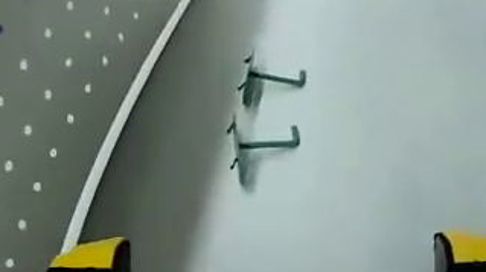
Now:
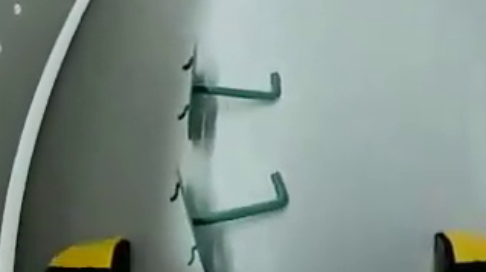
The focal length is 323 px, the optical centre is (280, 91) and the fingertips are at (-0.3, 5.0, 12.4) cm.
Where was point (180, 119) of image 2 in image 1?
[239, 90]
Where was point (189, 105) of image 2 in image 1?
[245, 83]
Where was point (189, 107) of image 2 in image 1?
[245, 84]
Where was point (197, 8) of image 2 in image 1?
[257, 27]
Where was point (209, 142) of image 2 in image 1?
[255, 109]
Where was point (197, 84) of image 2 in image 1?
[252, 71]
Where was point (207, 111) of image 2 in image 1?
[257, 90]
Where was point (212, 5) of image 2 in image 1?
[268, 27]
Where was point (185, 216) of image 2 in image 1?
[235, 141]
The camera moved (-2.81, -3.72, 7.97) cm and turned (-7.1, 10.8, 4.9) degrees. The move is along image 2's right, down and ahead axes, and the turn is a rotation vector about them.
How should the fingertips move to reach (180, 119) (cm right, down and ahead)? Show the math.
Match in image 1: (239, 90)
Lens distortion: small
Without the rotation = (239, 90) rotated by (7.1, -10.8, -4.9) degrees = (173, 55)
Shift in y = 55 - 119 = -64 px
Pixels from centre = 55 - 91 = -36 px
Depth = (focal length × move down - pixels from centre × move ahead) / shift = (323 × (-3.72) - (-36) × 7.97) / (-64) = (-1201.56 - (-286.92)) / (-64) = -914.64 / (-64) = 14.3 cm
Right of the camera ≈ -4.6 cm
Down from the camera ≈ 1.3 cm
Offset = (right, down, depth) - fingertips = (-4.6, 1.3, 14.3) - (-0.3, 5.0, 12.4) = (-4.3, -3.7, 1.9) cm
Between the fingers? no
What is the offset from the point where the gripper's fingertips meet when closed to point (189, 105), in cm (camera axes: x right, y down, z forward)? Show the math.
Match in image 1: (245, 83)
Lens distortion: small
Without the rotation = (245, 83) rotated by (7.1, -10.8, -4.9) degrees = (178, 47)
Shift in y = 47 - 105 = -58 px
Pixels from centre = 47 - 91 = -44 px
Depth = (focal length × move down - pixels from centre × move ahead) / shift = (323 × (-3.72) - (-44) × 7.97) / (-58) = (-1201.56 - (-350.68)) / (-58) = -850.88 / (-58) = 14.7 cm
Right of the camera = (x - centre x) × depth / focal length = (189 - 280) × 14.7 / 323 = -4.1 cm
Down from the camera = (y - centre y) × depth / focal length = (105 - 91) × 14.7 / 323 = 0.6 cm
Offset = (right, down, depth) - fingertips = (-4.1, 0.6, 14.7) - (-0.3, 5.0, 12.4) = (-3.8, -4.4, 2.3) cm
Between the fingers? no
